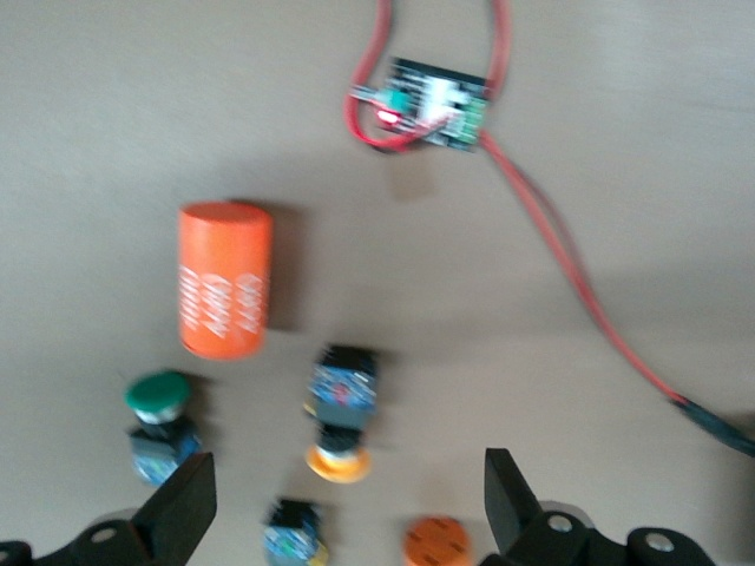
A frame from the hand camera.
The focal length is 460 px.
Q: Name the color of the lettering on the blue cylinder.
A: The cylinder is orange; its lettering is white.
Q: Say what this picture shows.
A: A robot gripper's black fingers are above a pale surface with push buttons, an orange cylinder and a small circuit board with red wires.
Q: The orange cylinder at (224, 295): how wide in centimeters? Roughly is fine.
A: 5
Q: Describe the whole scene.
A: Several small parts are spread out on a plain, light grey surface, including buttons with green and yellow caps, an orange cylinder and a circuit board wired with red cable. Two black gripper fingers reach in from the bottom corners, and the image is slightly blurry.
Q: What's the 3D distance the yellow-capped button at (340, 419) to the orange cylinder at (224, 295) in centimeters? Roughly is fine.
A: 10
Q: What's the depth to the green-capped button at (161, 419) in centimeters? Roughly is fine.
A: 30
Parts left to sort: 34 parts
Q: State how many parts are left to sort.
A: There are 34 parts left to sort.
Q: What's the distance from my viewpoint to the small circuit board at (431, 104) in centimeters? Roughly is fine.
A: 22
